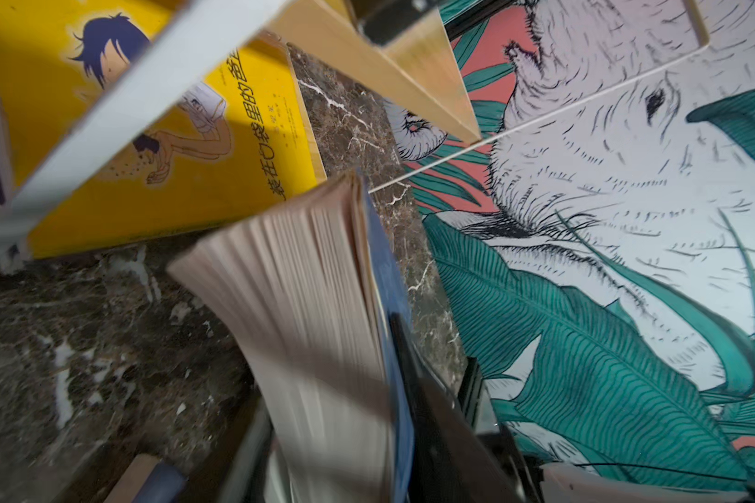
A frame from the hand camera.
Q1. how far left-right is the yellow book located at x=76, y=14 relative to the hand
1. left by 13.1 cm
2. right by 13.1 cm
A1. 1

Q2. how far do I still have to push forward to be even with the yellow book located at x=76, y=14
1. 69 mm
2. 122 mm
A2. 2

